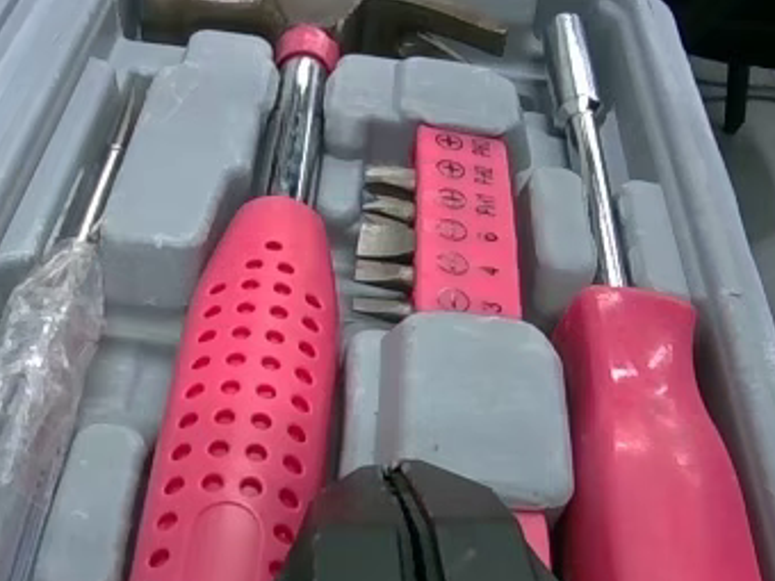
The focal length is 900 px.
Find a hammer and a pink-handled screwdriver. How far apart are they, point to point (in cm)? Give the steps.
Hammer: at (238, 477), depth ≈ 10.1 cm
Pink-handled screwdriver: at (662, 573), depth ≈ 10.0 cm
Gap in the image plane ≈ 4.9 cm
Depth gap = 10.1 - 10.0 = 0.1 cm
Straight-line distance = √(gap in the image plane² + depth gap²) = √(4.9² + 0.1²) = 4.9 cm
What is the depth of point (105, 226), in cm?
12.6
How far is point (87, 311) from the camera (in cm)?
11.9
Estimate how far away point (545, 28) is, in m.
0.181
